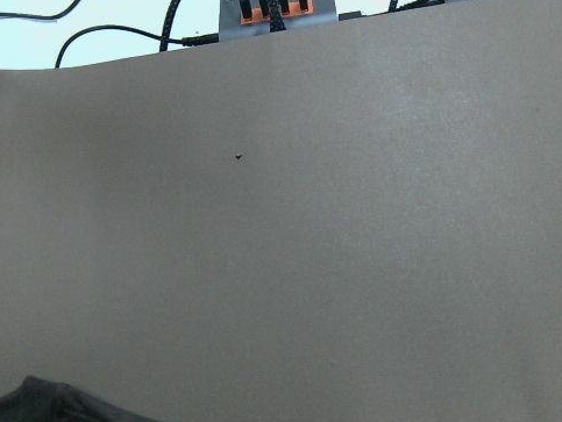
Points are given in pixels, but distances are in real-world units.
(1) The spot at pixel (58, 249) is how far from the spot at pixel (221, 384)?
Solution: About 12.2 cm
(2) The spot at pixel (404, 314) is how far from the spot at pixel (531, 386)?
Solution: About 6.7 cm
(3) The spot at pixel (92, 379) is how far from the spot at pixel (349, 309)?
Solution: About 13.9 cm
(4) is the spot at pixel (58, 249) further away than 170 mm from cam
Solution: Yes
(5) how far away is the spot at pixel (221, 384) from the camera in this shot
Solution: About 27.1 cm
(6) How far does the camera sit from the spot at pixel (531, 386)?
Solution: About 25.1 cm
